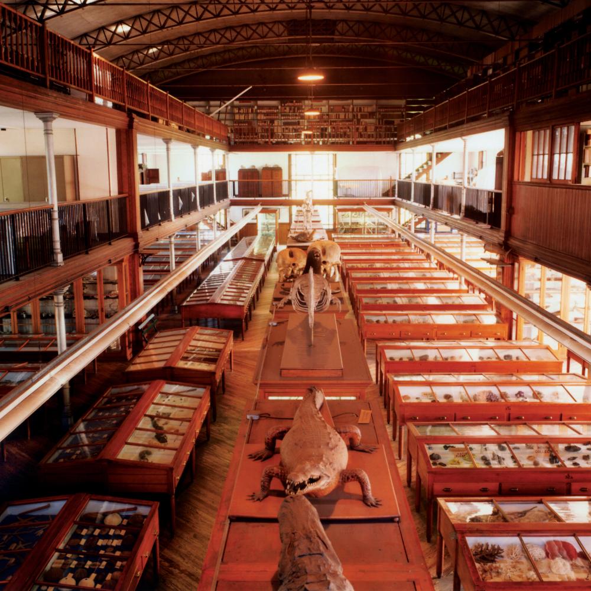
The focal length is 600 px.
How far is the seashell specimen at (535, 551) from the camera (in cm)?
522.7
